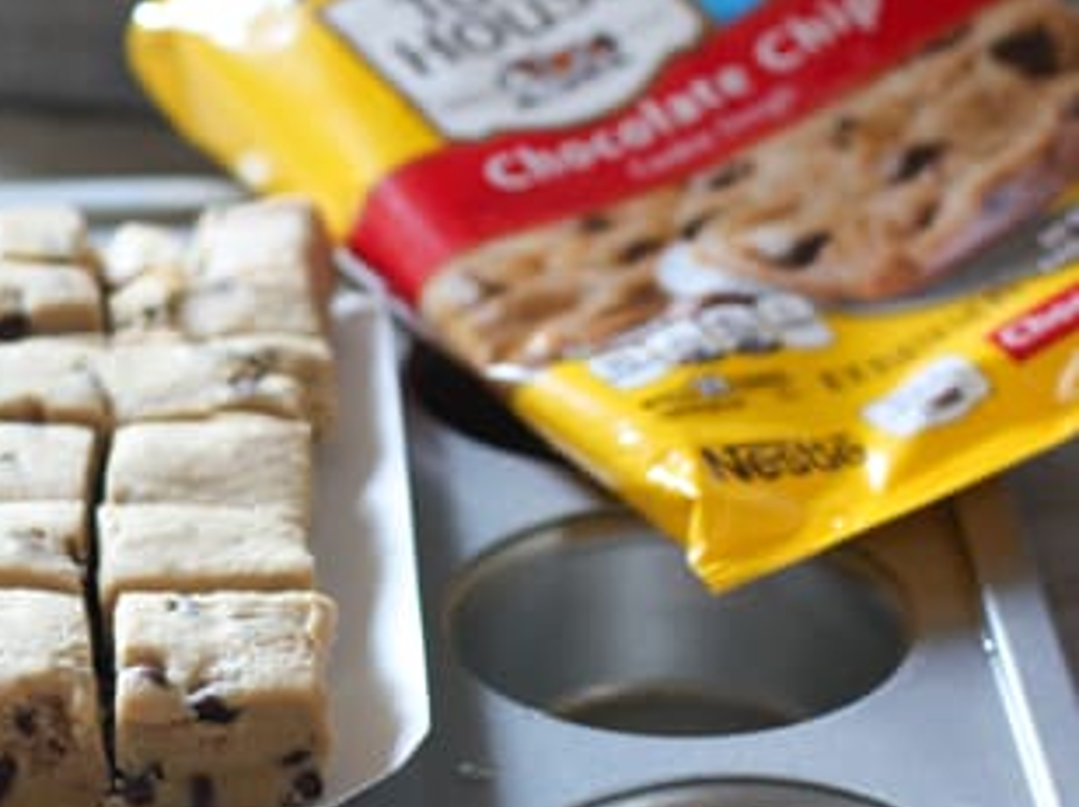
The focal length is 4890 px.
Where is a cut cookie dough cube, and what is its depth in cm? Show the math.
Position in the image: (218, 379)
Endpoints: (103, 379), (333, 382)
Size in pixels = √((333 - 103)² + (382 - 379)²) = 230 px
Actual size ≈ 3.2 cm
Distance from the camera = focal length × actual size / size in pixels = 4890 × 3.2 / 230 = 68.0 cm
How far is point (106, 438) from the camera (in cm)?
67.3
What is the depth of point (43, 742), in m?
0.616
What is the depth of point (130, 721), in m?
0.616
